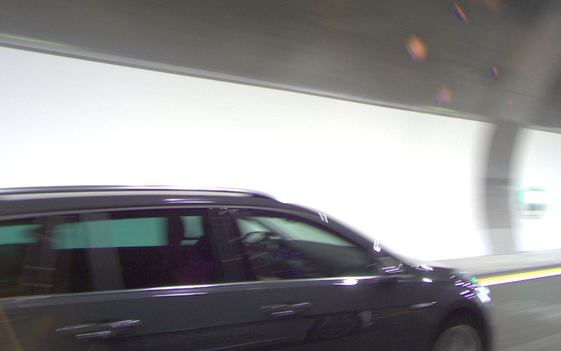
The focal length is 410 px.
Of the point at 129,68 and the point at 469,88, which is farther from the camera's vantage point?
the point at 469,88

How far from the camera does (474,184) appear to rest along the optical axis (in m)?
9.71

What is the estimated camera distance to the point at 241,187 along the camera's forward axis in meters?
6.84

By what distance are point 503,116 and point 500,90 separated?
726 mm

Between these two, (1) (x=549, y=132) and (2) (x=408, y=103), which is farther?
(1) (x=549, y=132)

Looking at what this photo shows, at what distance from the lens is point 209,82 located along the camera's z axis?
6.37 meters

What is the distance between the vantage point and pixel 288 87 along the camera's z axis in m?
7.01

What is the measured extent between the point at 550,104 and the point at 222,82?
8736 millimetres

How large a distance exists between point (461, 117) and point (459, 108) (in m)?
0.26

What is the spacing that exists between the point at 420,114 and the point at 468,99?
138 centimetres

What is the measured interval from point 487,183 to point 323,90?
525 cm

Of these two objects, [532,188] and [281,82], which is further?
[532,188]

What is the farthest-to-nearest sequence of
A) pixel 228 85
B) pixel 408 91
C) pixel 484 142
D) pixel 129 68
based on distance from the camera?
1. pixel 484 142
2. pixel 408 91
3. pixel 228 85
4. pixel 129 68

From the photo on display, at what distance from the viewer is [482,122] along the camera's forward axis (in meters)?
9.49

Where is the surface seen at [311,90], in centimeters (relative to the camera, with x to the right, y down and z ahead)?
(54, -140, 721)

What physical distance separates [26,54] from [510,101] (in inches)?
380

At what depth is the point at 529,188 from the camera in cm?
1078

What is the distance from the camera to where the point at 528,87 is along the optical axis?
9760 millimetres

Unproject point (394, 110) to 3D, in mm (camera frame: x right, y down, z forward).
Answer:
(2280, -1237, 8216)

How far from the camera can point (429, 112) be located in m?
8.68

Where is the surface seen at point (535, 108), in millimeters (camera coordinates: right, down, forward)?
(6370, -1606, 10220)

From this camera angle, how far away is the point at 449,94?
8783 mm

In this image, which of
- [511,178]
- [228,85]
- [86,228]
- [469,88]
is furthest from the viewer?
[511,178]
